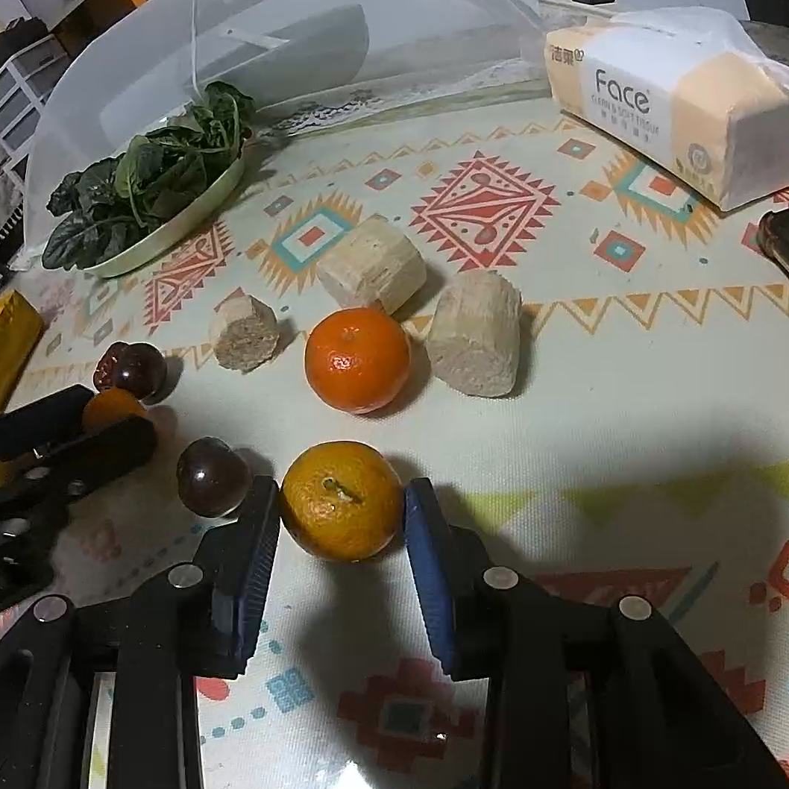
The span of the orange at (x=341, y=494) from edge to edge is 3.0 cm.
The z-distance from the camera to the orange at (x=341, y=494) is 10.8 cm.
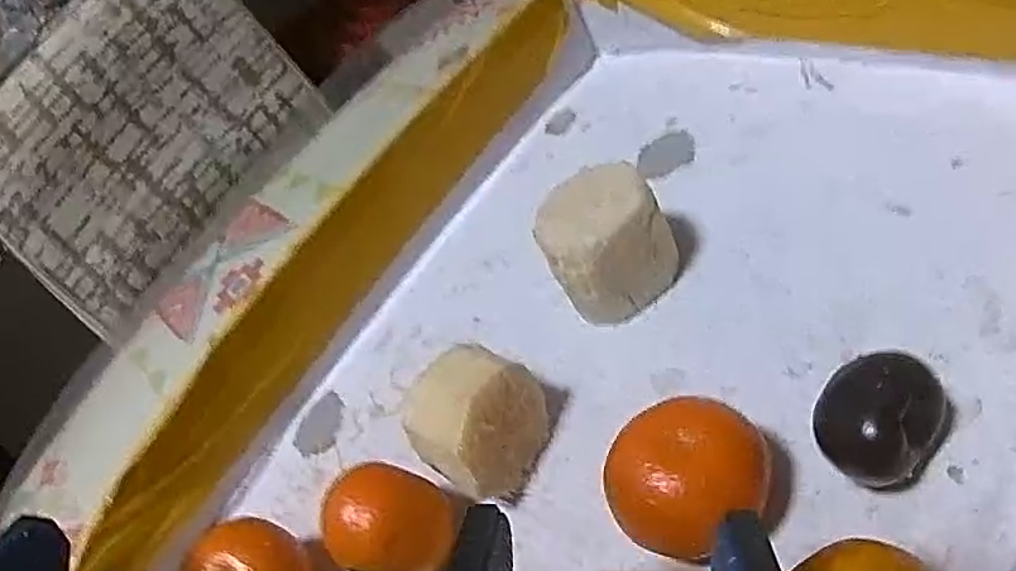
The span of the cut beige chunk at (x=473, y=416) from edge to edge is 3.6 cm.
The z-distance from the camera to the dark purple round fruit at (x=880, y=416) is 14.8 cm.
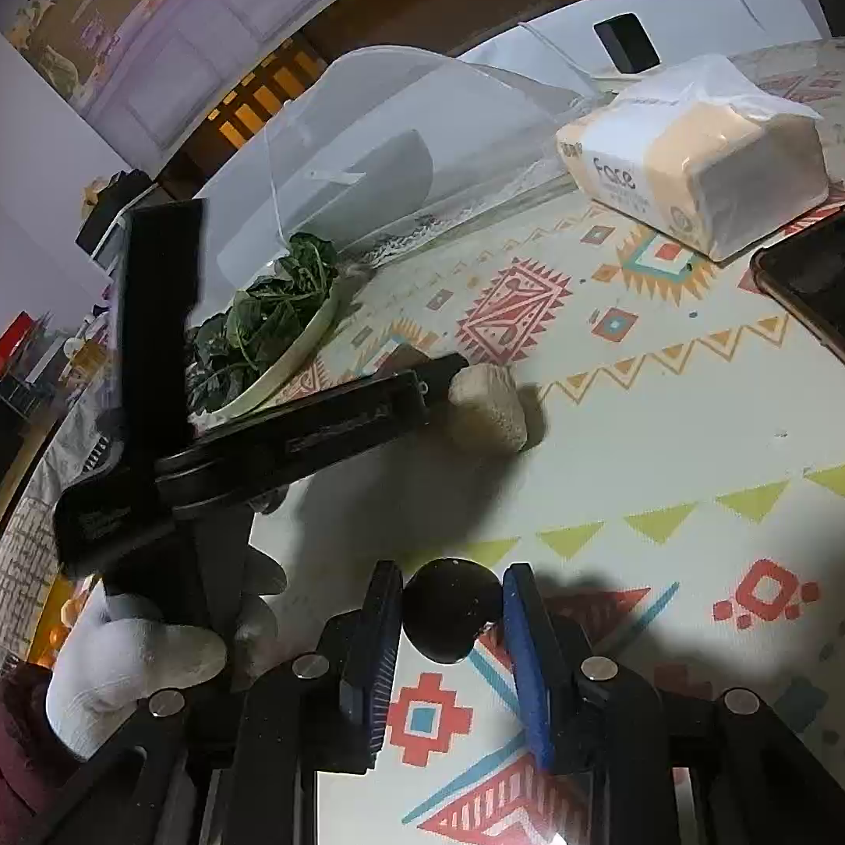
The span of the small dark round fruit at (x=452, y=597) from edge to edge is 2.7 cm.
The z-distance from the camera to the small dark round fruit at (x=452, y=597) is 11.4 cm.
